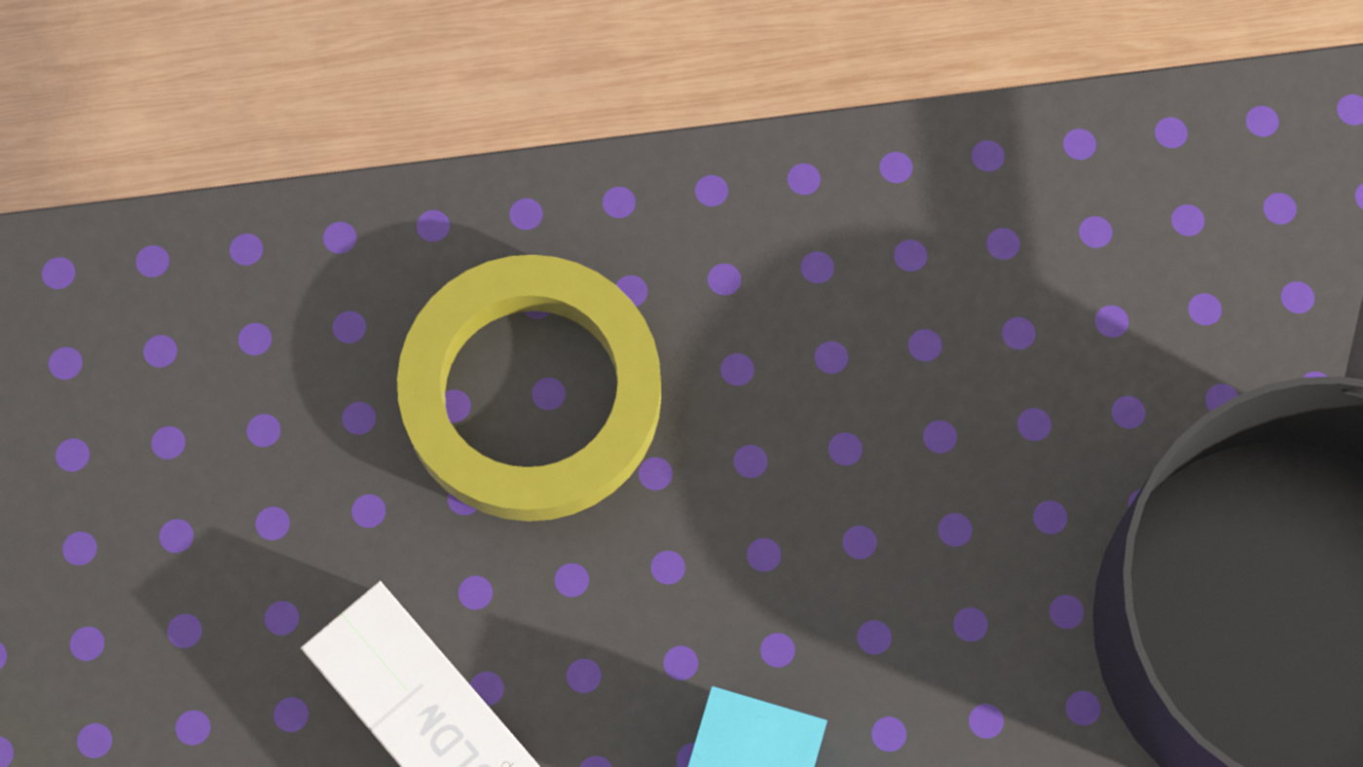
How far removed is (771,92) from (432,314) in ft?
3.32

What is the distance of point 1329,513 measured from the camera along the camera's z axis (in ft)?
3.70

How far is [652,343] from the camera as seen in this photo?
112.7cm

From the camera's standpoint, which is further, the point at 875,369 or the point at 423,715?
the point at 875,369

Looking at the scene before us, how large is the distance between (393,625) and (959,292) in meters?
0.29

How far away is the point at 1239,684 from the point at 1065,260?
0.657ft

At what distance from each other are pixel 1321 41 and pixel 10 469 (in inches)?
51.47

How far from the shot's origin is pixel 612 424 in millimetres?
1118

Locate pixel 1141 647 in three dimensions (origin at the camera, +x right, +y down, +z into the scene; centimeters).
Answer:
(17.9, 10.3, 102.2)

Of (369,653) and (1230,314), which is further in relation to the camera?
(1230,314)

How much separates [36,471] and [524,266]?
22.9cm

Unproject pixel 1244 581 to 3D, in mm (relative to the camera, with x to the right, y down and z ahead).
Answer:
(240, 85, 1121)

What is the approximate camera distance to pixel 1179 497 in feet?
3.71

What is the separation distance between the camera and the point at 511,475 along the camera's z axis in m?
1.11

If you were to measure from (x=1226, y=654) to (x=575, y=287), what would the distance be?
12.52 inches

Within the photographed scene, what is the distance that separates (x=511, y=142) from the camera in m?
2.09

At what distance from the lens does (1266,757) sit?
1.10 metres

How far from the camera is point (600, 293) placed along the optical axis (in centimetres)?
113.2

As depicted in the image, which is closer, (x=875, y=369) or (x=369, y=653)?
(x=369, y=653)

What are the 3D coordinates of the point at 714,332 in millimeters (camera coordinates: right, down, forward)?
(14, -22, 1153)

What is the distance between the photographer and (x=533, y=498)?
1.11 meters
